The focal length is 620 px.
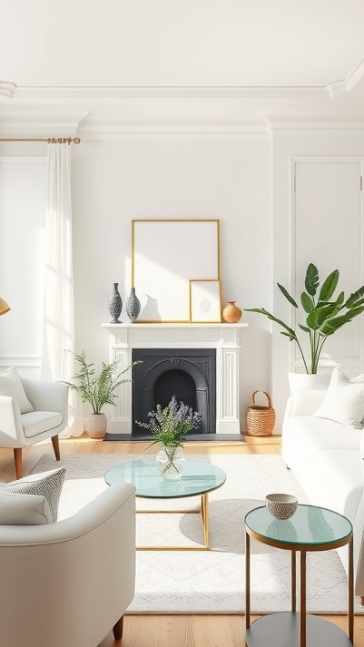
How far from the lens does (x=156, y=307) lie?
6.04 metres

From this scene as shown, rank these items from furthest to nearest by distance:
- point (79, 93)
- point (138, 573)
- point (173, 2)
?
point (79, 93), point (173, 2), point (138, 573)

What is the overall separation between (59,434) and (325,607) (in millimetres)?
3267

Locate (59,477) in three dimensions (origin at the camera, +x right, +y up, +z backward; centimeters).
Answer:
(-42, -53, -212)

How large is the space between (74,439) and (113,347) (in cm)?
95

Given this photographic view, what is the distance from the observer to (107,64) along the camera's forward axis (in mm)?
4829

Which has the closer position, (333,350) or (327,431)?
(327,431)

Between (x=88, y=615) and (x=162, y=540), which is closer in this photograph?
(x=88, y=615)

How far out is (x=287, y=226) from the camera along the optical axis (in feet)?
19.5

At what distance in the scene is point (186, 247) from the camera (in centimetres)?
607

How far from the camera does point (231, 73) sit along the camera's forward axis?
5060 millimetres

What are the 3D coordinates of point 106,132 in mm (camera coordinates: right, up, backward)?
(-748, 1901, -6021)

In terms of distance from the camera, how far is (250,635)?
8.26ft

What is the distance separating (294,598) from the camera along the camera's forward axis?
267cm

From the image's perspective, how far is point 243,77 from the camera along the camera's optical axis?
5.15 m

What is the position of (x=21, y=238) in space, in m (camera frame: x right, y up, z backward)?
(-1.58, 0.84, -5.98)

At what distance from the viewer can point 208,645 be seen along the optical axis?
2.50 metres

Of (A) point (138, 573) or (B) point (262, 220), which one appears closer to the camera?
(A) point (138, 573)

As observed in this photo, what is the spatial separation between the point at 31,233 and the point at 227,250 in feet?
6.38

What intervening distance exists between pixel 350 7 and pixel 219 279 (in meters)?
2.79

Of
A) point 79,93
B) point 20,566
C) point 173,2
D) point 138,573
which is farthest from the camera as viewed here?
point 79,93

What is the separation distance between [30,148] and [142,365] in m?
2.40

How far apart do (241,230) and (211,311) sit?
2.88ft
